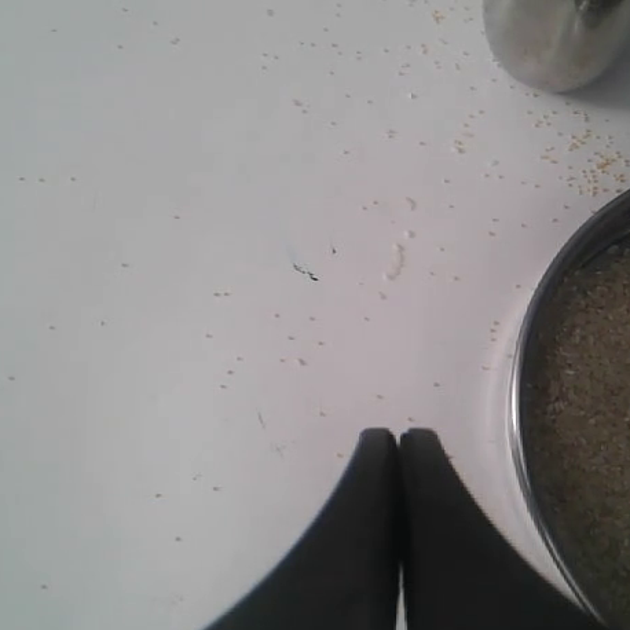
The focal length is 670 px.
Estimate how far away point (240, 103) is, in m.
0.348
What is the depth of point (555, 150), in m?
0.333
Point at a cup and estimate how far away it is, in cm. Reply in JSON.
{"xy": [555, 47], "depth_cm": 30.5}
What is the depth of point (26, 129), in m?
0.348
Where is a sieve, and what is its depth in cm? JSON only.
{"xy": [527, 343], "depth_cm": 25.8}
